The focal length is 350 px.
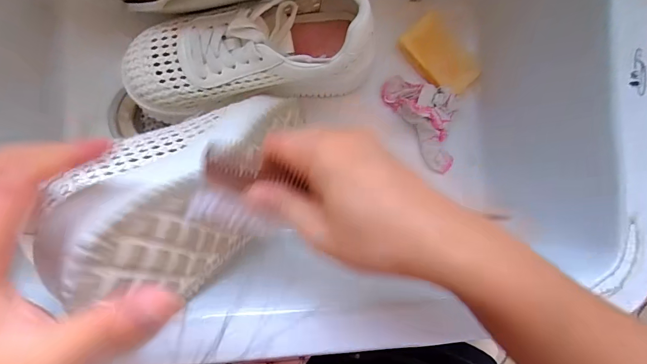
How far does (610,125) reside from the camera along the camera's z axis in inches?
11.09

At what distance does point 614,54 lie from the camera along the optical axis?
27.8 cm

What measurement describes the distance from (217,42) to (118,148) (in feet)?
0.403

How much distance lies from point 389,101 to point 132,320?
34.8 centimetres

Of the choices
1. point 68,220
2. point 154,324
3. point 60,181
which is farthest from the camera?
point 60,181

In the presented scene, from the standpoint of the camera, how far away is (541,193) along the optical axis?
1.145 ft

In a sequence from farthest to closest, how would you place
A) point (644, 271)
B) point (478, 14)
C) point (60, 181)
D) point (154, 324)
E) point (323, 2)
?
point (478, 14) > point (323, 2) > point (644, 271) > point (60, 181) > point (154, 324)

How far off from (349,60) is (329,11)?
7.3 cm

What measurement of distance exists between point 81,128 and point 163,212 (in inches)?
9.87

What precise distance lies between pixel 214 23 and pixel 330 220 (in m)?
0.241

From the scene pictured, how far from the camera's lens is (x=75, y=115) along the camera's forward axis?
389 millimetres

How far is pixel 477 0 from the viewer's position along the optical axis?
38.0cm

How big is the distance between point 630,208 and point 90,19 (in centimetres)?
54.8

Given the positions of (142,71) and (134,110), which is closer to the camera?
(142,71)

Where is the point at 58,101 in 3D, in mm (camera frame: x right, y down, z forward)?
(-272, -83, 366)

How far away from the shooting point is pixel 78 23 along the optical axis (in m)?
0.378

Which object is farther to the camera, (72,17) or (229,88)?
(72,17)

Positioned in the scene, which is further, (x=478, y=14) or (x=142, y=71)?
(x=478, y=14)

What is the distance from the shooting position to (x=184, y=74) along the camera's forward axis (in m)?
0.324

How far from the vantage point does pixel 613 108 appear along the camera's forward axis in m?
0.280

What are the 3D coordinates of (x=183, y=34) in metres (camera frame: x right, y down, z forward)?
(-0.127, -0.135, 0.321)

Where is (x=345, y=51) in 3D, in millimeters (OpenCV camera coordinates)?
(19, -113, 304)

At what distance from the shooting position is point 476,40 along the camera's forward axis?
1.297 feet
